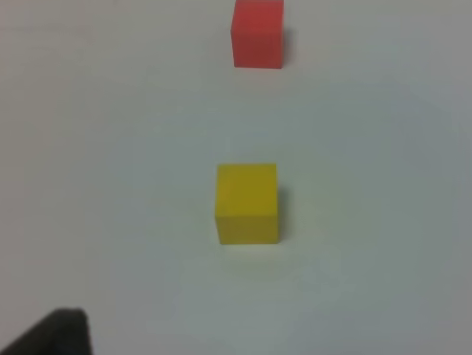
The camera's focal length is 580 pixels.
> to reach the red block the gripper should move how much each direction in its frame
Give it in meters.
Left by 0.002 meters, up by 0.008 meters, forward by 0.363 meters.
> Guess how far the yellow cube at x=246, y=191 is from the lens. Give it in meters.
Around 0.359 meters.
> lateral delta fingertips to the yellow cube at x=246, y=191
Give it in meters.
Left by 0.011 meters.
